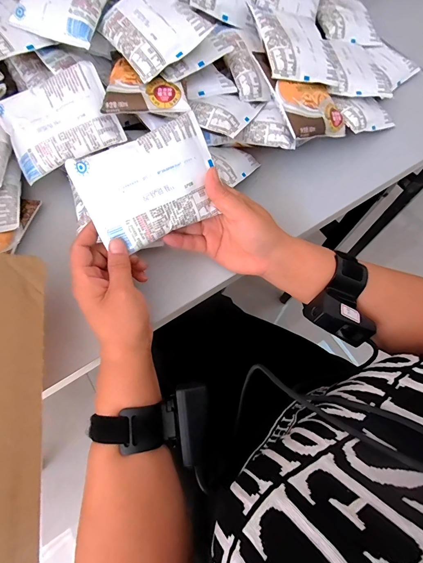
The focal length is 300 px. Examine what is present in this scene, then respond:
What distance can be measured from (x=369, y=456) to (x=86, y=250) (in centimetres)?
28.1

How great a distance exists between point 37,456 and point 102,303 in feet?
0.434

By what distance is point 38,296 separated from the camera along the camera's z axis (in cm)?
29.4

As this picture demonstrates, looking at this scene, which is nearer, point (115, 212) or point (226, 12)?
point (115, 212)

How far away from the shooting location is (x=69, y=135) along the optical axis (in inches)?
13.64

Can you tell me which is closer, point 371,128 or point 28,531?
point 28,531

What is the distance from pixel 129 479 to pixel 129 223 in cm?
22.2

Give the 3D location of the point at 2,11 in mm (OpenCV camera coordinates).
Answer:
(-241, -311, 351)

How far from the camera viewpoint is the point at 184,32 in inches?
12.95

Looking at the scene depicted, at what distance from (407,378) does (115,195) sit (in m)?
0.291

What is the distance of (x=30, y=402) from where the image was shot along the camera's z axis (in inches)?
10.15

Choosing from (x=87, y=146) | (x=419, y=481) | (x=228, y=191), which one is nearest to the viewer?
(x=419, y=481)

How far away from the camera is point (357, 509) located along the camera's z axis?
6.94 inches

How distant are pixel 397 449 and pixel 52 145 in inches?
16.97

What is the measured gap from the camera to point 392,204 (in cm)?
78.2

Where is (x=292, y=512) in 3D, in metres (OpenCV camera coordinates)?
(0.049, 0.141, 0.185)

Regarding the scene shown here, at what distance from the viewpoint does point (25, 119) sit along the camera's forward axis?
34.7 cm

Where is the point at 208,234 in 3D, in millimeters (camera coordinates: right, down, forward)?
(-3, -53, 341)

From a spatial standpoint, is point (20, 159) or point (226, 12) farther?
point (226, 12)

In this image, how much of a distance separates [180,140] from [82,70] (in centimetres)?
16.8

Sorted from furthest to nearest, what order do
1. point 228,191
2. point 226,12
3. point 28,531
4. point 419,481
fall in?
point 226,12 → point 228,191 → point 28,531 → point 419,481

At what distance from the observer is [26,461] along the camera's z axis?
24.2 centimetres

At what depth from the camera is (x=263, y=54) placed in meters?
0.376
